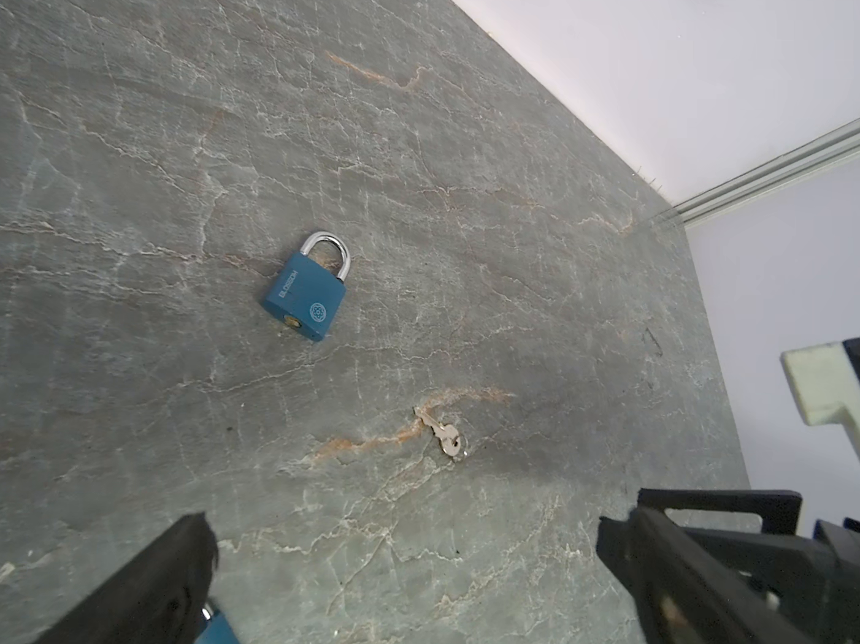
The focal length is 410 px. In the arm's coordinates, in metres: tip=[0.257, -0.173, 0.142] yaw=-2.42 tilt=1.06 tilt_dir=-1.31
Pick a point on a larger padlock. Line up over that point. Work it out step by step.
Larger padlock: pixel (308, 295)
Where the gripper would land: (226, 527)
Gap right in the picture ≈ 0.020 m
Gap up in the picture ≈ 0.108 m
Picture right, in the arm's axes = (cos(yaw), sin(yaw)) = (cos(-2.42), sin(-2.42)) = (-0.751, -0.661)
Picture up, in the arm's axes = (-sin(yaw), cos(yaw)) = (0.661, -0.751)
Move = gap right × picture right + gap up × picture up = 0.020 × (-0.751, -0.661) + 0.108 × (0.661, -0.751) = (0.056, -0.094) m
Goal = tip + move = (0.257, -0.173) + (0.056, -0.094) = (0.313, -0.267) m
Length of the move = √(0.056² + (-0.094)²) = 0.109 m
Lined up before moving (within 0.02 m)? 0.109 ≥ 0.02, so no
